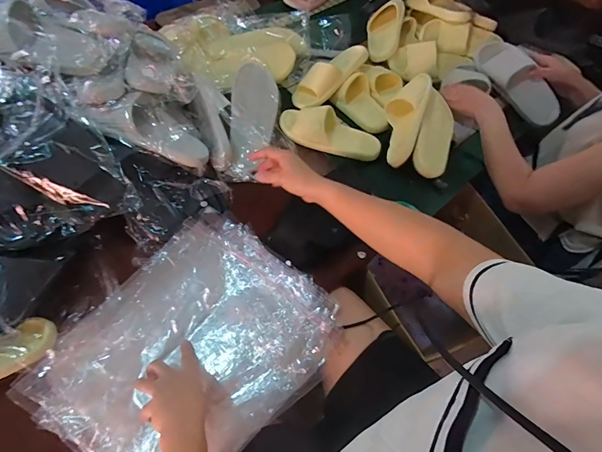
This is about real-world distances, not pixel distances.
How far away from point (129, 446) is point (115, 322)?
0.616 ft

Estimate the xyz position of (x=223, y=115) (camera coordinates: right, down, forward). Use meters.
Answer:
(-0.176, -0.250, 0.762)

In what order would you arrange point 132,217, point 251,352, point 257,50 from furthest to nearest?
1. point 257,50
2. point 132,217
3. point 251,352

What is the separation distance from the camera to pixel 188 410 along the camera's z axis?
0.460 meters

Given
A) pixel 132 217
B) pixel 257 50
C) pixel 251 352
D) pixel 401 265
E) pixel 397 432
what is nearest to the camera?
pixel 397 432

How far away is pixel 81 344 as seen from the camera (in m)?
0.543

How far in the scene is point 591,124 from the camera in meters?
0.714

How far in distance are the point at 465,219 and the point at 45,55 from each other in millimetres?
1074

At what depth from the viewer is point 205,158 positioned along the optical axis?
72.4 centimetres

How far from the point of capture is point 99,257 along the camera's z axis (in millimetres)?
660

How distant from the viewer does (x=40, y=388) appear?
0.495 metres

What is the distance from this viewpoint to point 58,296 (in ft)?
2.030

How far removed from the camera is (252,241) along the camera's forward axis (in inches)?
25.94

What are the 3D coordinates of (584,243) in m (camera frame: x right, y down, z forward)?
(0.698, 0.042, 0.826)

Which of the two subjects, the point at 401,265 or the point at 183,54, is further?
the point at 183,54

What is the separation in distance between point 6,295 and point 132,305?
0.592 ft

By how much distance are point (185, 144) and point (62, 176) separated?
22.8 centimetres

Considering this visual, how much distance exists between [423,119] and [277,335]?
1.843ft

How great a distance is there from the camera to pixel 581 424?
0.187 m

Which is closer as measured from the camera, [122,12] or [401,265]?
[401,265]

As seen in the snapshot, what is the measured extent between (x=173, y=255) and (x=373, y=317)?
404 millimetres

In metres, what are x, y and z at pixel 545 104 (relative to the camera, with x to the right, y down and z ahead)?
(0.682, -0.339, 0.936)

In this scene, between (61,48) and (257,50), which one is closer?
(61,48)
